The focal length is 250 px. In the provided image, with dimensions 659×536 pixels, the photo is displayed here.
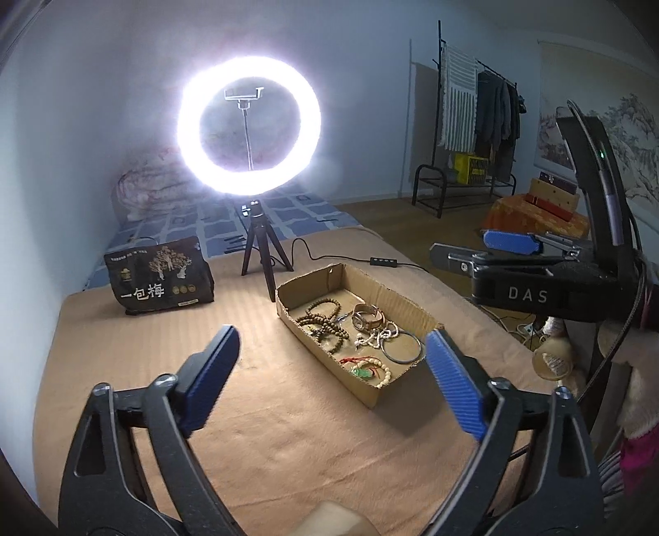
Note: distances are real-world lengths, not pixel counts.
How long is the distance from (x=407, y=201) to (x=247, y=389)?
7.226ft

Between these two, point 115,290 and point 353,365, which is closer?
point 353,365

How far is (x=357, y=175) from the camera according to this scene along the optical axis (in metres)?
2.033

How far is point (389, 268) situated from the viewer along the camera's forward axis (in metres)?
0.630

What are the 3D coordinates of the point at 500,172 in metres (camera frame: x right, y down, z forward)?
(1.732, -0.891, 2.045)

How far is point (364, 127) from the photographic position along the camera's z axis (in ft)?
6.030

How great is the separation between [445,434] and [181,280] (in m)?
0.541

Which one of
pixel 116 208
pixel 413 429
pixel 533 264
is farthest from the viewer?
pixel 116 208

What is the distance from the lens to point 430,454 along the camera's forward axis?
0.783ft

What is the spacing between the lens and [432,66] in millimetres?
1755

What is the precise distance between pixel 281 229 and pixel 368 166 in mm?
1443

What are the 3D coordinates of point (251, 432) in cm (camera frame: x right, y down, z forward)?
(-10.5, 22.9, 26.9)

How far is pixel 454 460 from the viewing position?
8.84 inches

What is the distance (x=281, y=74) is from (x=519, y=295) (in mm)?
459

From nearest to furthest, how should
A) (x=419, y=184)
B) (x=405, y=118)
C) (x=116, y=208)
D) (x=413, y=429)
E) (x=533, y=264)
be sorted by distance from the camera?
1. (x=533, y=264)
2. (x=413, y=429)
3. (x=116, y=208)
4. (x=405, y=118)
5. (x=419, y=184)

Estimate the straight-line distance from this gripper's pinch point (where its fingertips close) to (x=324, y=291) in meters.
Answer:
0.395

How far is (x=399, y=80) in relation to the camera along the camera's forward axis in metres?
1.724

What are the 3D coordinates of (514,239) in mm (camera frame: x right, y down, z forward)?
(164, -19, 182)

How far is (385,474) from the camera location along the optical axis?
8.76 inches

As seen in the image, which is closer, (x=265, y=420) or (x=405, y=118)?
(x=265, y=420)

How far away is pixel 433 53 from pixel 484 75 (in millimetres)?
538

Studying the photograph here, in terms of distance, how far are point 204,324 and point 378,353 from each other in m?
0.329

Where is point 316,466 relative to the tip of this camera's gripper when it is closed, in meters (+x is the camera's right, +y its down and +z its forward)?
(-0.017, 0.218, 0.104)

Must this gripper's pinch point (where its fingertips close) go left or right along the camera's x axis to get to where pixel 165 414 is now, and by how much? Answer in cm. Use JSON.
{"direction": "left", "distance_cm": 5.0}

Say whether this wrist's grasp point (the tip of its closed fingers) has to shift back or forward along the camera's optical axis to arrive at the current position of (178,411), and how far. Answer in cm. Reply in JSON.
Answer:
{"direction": "back", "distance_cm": 6.7}

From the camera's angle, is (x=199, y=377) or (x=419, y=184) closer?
(x=199, y=377)

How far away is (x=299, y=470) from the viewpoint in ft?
0.750
